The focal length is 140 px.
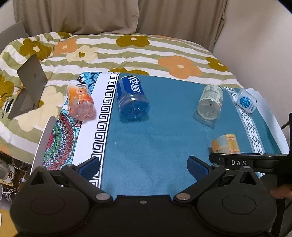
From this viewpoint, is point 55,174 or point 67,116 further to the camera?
point 67,116

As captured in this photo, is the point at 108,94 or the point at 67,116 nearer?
the point at 67,116

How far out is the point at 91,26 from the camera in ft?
3.29

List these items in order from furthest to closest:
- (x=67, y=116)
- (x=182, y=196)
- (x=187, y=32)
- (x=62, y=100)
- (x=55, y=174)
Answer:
(x=187, y=32)
(x=62, y=100)
(x=67, y=116)
(x=55, y=174)
(x=182, y=196)

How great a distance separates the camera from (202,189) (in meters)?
0.07

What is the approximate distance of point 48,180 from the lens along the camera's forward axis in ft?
0.22

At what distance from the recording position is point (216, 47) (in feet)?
3.56

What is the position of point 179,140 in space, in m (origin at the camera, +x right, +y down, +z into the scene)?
(0.078, 0.030, 0.285)

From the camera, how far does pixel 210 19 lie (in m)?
0.93

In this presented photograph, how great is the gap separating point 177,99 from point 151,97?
0.07 meters

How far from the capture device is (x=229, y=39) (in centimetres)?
87.0

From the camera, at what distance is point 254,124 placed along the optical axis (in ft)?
1.12

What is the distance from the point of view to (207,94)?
29.9 cm

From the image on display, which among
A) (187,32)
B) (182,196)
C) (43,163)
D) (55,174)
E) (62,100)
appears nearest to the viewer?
(182,196)

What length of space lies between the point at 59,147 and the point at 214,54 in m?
1.51

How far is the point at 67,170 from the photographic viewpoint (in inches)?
3.32

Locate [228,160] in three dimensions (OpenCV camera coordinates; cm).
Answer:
(12.3, 4.9, 16.3)

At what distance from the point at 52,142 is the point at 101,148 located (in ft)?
0.36

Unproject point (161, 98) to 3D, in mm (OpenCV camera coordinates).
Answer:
(46, -73, 349)

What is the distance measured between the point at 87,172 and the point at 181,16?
1472 millimetres

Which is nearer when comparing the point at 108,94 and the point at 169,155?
the point at 169,155

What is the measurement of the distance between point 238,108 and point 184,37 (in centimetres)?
119.5

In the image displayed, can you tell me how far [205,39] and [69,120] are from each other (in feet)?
4.98
